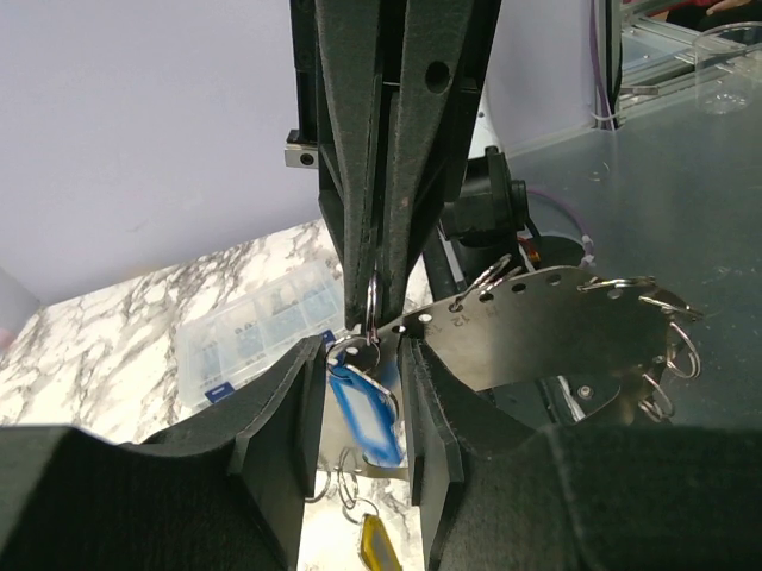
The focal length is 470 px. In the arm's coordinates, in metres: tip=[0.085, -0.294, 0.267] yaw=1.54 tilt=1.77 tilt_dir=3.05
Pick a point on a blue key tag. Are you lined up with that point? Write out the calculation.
Blue key tag: at (366, 403)
Going straight down, the gripper lands at: (375, 373)
Gap right in the image ≈ -0.007 m
Gap up in the image ≈ -0.003 m
Image right, in the arm's axes = (cos(yaw), sin(yaw)) = (cos(1.54), sin(1.54)) = (0.031, 1.000)
Image up, in the arm's axes = (-sin(yaw), cos(yaw)) = (-1.000, 0.031)
Move = gap right × image right + gap up × image up = -0.007 × (0.031, 1.000) + (-0.003) × (-1.000, 0.031) = (0.003, -0.007) m
New position = tip + move = (0.085, -0.294) + (0.003, -0.007) = (0.088, -0.301) m
Distance to move = √(0.003² + (-0.007)²) = 0.008 m
Lined up (within 0.02 m)? 0.008 < 0.02, so yes
